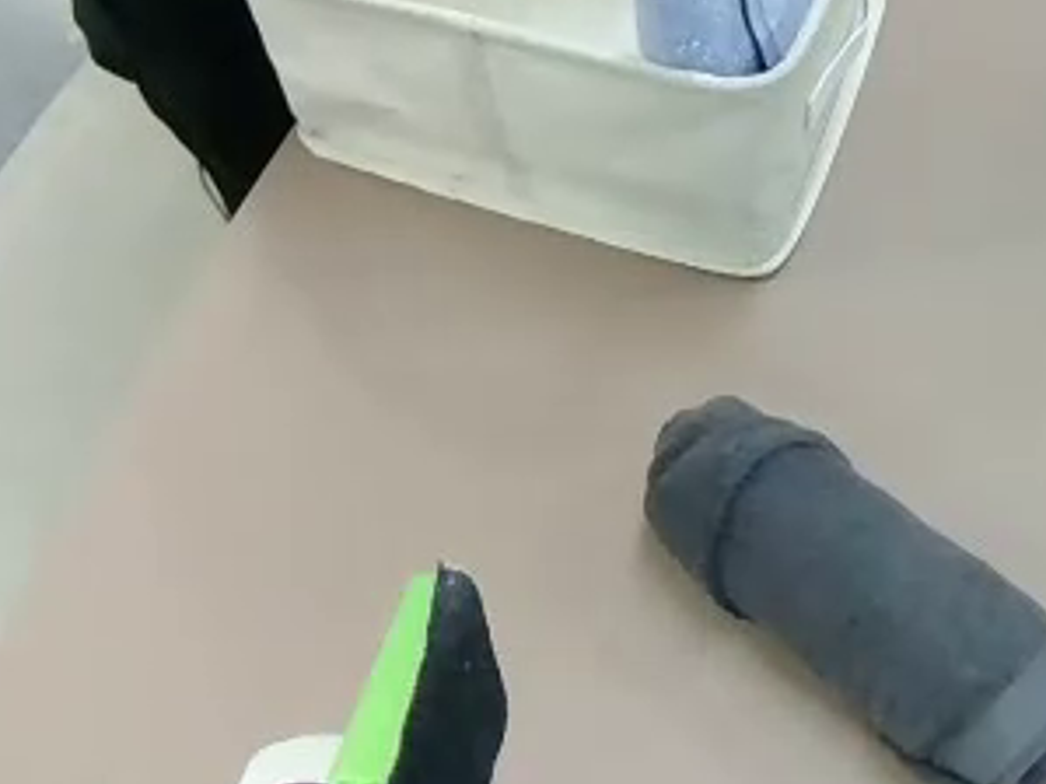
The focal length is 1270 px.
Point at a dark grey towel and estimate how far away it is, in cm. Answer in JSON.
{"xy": [960, 670], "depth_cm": 43.7}
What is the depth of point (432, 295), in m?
0.615
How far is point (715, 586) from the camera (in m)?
0.491
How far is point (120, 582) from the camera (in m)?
0.530
